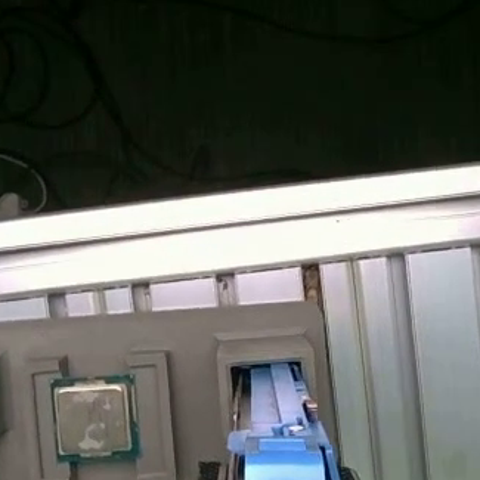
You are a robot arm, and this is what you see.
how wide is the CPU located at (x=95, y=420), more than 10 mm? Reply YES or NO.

YES

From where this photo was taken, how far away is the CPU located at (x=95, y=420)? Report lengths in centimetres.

It's about 25.5 cm away.

